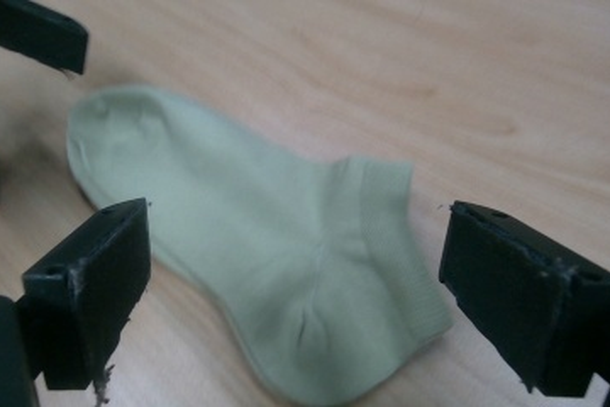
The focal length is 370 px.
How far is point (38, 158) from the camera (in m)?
0.211
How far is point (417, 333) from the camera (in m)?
0.131
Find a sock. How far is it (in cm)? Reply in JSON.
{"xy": [280, 229], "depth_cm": 16.7}
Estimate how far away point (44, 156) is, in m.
0.212
